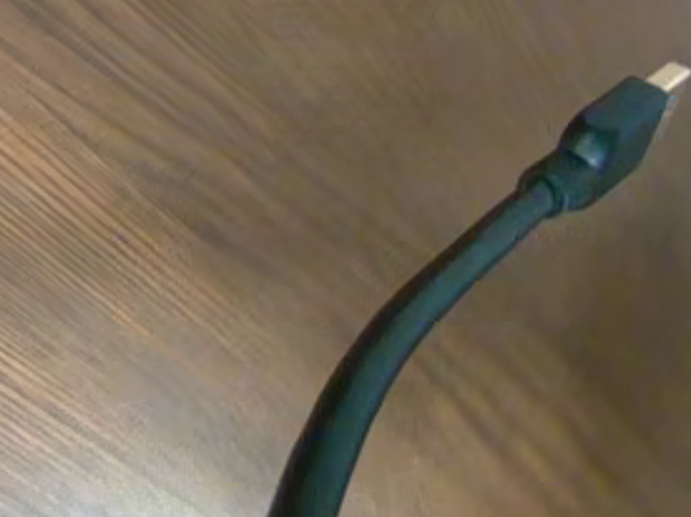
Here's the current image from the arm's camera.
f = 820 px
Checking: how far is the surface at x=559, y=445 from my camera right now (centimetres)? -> It's 28.1cm away.
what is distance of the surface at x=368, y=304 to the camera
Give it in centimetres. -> Roughly 24.5cm from the viewpoint.
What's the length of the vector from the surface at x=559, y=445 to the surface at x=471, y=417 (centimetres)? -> I'd say 3.8cm.
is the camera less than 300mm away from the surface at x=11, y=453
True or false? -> true
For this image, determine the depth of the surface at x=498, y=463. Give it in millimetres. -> Depth: 272mm.
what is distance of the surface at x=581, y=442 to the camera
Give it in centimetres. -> About 28.4cm.
